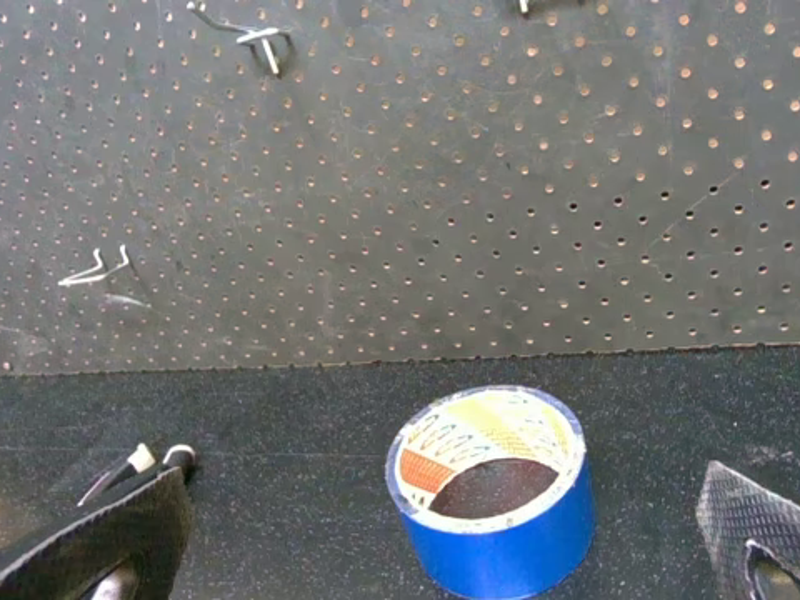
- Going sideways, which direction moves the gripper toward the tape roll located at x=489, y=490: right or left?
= right
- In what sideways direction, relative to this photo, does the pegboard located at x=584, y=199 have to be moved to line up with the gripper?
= left
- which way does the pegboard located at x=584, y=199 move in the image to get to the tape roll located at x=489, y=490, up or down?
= down
